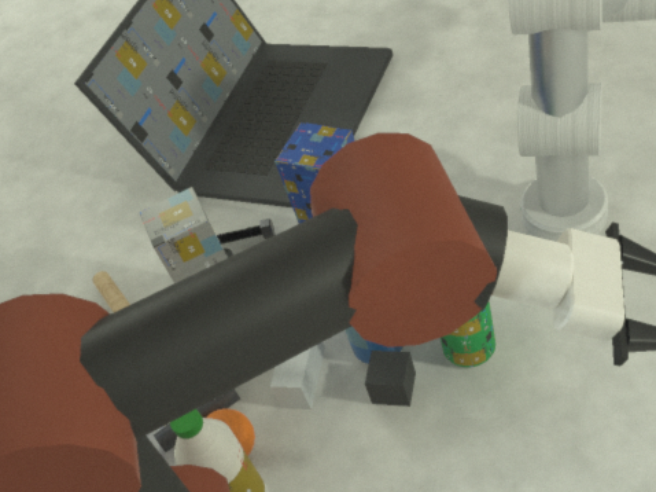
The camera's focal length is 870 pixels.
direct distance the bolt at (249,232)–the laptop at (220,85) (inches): 12.8
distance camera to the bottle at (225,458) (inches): 34.2
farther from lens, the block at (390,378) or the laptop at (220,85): laptop
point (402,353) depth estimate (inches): 39.5
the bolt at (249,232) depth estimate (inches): 48.6
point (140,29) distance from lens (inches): 52.0
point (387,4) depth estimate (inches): 61.0
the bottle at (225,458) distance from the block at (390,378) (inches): 8.6
